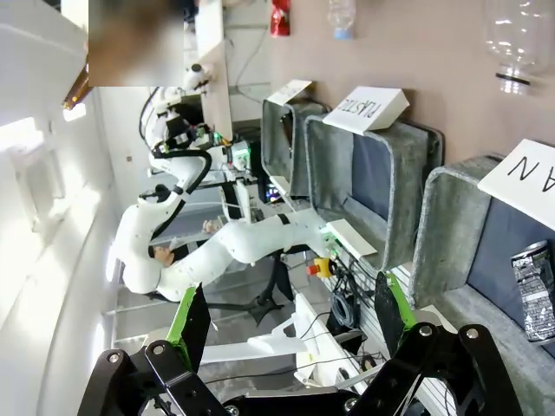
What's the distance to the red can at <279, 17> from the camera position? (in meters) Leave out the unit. 0.8
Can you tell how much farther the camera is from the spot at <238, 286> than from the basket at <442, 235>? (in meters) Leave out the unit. 3.5
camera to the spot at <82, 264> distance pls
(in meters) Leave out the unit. 3.1
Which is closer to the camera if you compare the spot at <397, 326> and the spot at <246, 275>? spot at <397, 326>
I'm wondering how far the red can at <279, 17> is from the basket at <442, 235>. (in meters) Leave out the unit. 0.7
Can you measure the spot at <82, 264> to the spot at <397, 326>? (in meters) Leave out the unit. 3.8
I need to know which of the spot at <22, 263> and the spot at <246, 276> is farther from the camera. spot at <246, 276>
